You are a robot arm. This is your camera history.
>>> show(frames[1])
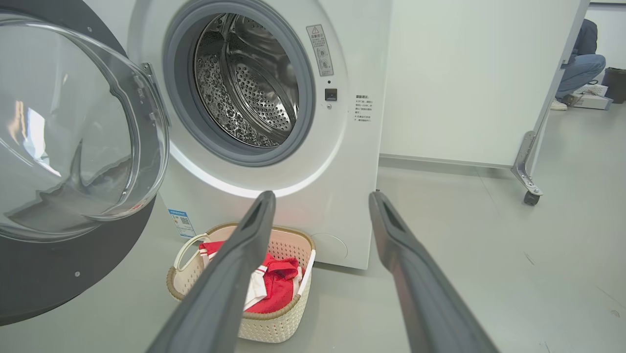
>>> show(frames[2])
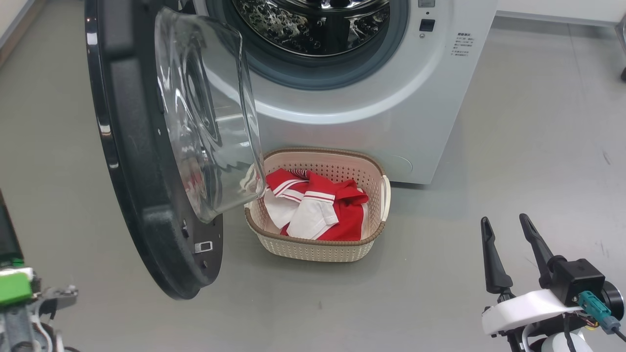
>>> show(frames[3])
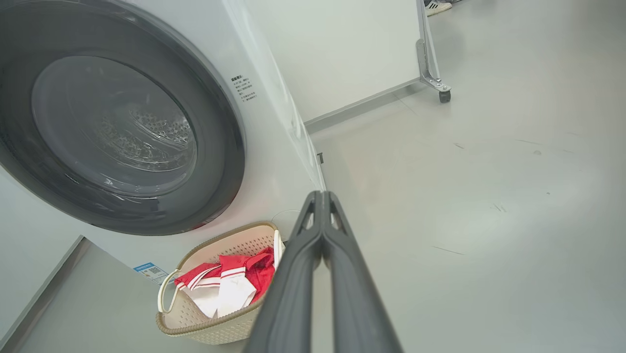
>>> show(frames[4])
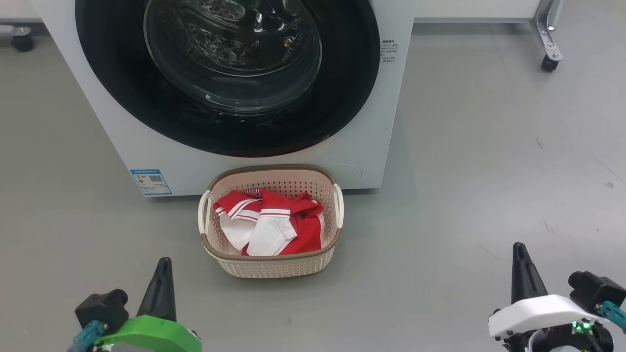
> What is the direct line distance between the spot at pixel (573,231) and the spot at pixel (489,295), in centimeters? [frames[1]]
39.9 centimetres
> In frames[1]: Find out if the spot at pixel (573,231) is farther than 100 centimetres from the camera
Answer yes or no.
no
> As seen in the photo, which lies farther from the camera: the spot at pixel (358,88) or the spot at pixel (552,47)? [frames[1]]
the spot at pixel (552,47)
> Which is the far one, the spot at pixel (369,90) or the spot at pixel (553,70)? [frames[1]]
the spot at pixel (553,70)
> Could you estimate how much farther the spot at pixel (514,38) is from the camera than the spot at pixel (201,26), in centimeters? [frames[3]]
72.2 centimetres
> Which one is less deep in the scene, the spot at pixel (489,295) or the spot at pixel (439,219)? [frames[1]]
the spot at pixel (489,295)
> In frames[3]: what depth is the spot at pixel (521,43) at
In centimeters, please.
99.0 centimetres
